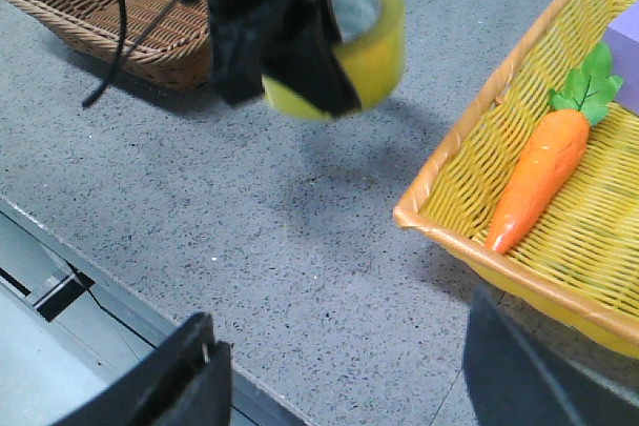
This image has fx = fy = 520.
> To slide the tape toward the toy carrot, which way should I push it, right or left, from the camera's view?
Right.
> Between the toy carrot and the tape, which would min() with key set to pixel x return, the tape or the toy carrot?
The tape.
